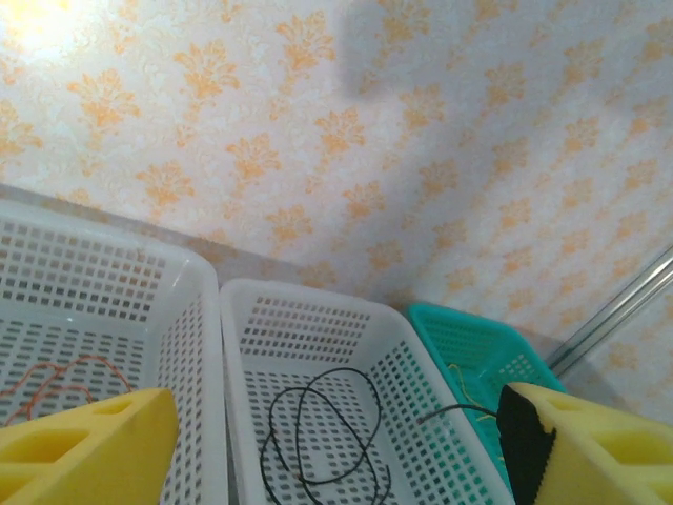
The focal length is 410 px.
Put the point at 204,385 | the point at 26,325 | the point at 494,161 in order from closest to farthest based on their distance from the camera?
the point at 204,385 < the point at 26,325 < the point at 494,161

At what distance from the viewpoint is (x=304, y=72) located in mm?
393

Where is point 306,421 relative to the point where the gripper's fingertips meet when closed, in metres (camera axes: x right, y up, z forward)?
(-0.030, -0.156, 0.376)

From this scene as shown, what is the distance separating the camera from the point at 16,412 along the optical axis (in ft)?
1.094

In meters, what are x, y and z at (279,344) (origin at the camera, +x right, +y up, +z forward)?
(-0.066, -0.115, 0.523)

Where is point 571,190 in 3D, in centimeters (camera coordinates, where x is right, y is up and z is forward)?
(33.0, 8.6, 56.5)

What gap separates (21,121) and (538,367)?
738mm

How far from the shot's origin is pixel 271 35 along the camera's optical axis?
1.206 ft

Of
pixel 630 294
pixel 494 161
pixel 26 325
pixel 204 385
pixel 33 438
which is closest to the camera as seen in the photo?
pixel 33 438

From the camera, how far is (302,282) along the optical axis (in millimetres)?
552

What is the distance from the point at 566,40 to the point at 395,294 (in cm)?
36.7

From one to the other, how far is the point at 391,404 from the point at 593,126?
0.427 meters

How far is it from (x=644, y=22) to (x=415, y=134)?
0.880 ft

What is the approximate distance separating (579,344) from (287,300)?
605 mm

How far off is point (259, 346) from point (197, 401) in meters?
0.183

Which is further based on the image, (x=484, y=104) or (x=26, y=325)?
(x=484, y=104)

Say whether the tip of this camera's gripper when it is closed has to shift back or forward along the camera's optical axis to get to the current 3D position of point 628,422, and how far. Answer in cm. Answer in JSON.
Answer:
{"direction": "back", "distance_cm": 2.2}

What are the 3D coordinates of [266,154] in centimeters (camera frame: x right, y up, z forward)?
(-6.8, 10.4, 43.4)

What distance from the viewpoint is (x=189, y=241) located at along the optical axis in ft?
1.554

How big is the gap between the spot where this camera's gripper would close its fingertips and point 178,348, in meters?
0.347

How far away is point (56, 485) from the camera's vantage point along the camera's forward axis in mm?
57

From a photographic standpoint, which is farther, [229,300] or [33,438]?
[229,300]

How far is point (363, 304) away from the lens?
0.548 meters

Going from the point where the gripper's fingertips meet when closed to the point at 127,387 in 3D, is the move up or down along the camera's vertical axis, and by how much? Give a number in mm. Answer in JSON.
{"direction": "down", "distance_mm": 94}

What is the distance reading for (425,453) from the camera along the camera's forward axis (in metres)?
0.462

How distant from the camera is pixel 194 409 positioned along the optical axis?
32.7 centimetres

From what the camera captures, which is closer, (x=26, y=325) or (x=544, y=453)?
(x=544, y=453)
